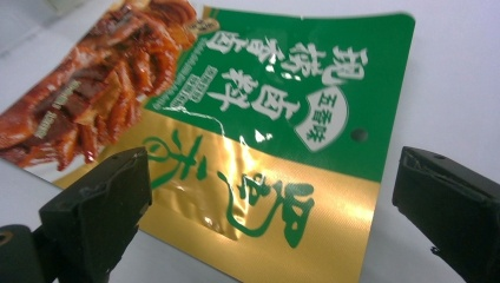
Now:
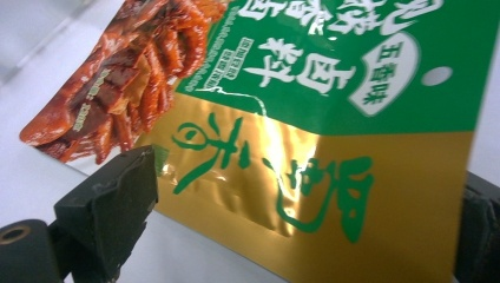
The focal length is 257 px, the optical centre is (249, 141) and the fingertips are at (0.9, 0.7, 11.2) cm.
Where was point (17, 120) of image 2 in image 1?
out of view
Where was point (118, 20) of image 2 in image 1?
[92, 36]
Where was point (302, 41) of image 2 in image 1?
[258, 74]
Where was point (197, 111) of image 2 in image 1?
[162, 127]
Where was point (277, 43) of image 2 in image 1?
[237, 73]
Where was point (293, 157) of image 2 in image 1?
[244, 172]
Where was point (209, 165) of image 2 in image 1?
[169, 176]
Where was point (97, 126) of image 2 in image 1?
[61, 134]
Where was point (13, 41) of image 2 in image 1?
out of view
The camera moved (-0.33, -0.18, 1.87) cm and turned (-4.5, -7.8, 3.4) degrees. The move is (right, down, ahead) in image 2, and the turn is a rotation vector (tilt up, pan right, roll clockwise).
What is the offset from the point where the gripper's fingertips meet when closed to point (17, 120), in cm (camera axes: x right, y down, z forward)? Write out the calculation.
In image 1: out of view, so can't triangulate
Estimated depth ≈ 18.6 cm
Right of the camera ≈ -17.0 cm
Down from the camera ≈ -1.5 cm
Offset = (right, down, depth) - fingertips = (-17.0, -1.5, 18.6) - (0.9, 0.7, 11.2) = (-17.9, -2.2, 7.4) cm
Would closing now pinch that exact spot? no
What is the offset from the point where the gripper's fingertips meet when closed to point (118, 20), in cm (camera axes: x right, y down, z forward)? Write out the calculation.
In image 1: (92, 36)
Lens distortion: small
Corrected for the turn = (92, 36) rotated by (4.5, 7.8, -3.4) degrees = (126, 28)
Parallax in x = 126 - 118 = 8 px, too small to triangulate
Estimated depth ≈ 19.1 cm
Right of the camera = (x - centre x) · depth / focal length = (118 - 249) · 19.1 / 257 = -9.7 cm
Down from the camera = (y - centre y) · depth / focal length = (20 - 141) · 19.1 / 257 = -9.0 cm
Offset = (right, down, depth) - fingertips = (-9.7, -9.0, 19.1) - (0.9, 0.7, 11.2) = (-10.6, -9.7, 7.9) cm
Would closing now pinch that exact spot? no
